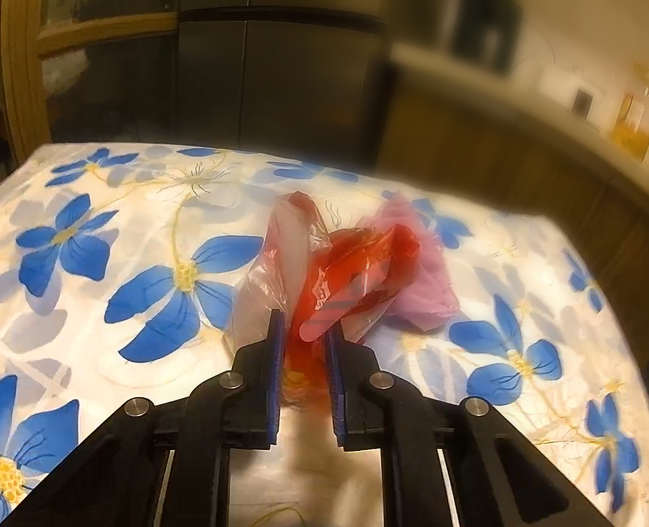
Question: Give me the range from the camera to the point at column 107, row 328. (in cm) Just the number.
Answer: 13.4

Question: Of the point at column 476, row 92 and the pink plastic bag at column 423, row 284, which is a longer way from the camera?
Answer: point at column 476, row 92

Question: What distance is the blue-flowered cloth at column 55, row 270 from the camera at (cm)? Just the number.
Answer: 14.7

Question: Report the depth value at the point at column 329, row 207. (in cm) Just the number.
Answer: 25.6

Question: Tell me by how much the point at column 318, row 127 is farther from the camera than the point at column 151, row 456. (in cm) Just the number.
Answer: 66.3

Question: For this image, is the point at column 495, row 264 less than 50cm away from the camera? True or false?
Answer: true

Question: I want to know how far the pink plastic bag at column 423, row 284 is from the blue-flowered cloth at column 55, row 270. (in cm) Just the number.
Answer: 23.1

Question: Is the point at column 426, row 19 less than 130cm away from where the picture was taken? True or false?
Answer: true

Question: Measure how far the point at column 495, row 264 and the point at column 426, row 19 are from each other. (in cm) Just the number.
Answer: 90.0

